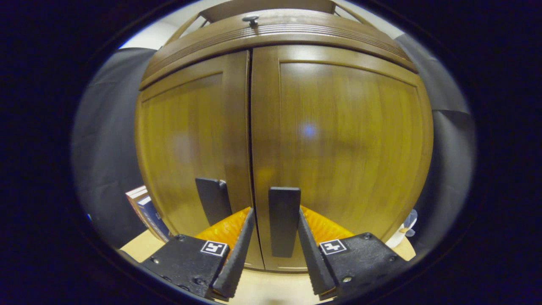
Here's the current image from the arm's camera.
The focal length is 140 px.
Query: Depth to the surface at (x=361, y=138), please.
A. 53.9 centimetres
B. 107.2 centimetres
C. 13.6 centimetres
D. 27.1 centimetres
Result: C
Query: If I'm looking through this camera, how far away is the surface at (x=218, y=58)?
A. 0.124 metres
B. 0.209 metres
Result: A
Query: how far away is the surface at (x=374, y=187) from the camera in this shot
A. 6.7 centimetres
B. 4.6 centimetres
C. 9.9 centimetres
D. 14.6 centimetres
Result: D
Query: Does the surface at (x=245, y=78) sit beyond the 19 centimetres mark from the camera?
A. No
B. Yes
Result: A
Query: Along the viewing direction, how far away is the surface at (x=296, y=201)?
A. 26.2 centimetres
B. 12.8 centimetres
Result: B
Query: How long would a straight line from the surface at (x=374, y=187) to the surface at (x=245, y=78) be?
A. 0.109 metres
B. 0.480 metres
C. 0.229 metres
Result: C
